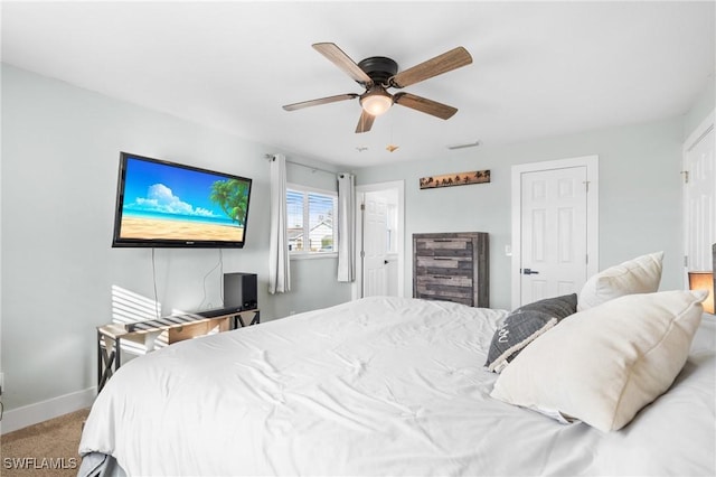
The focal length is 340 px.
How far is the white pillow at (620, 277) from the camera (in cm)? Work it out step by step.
Edges: (577, 294), (662, 273)
Physical span ~ 34.1 cm
Apparent span = sqrt((662 - 577)**2 + (294 - 273)**2) = 88 px
Distance = focal length * physical span / apparent span = 340 * 34.1 / 88 = 131.8 cm
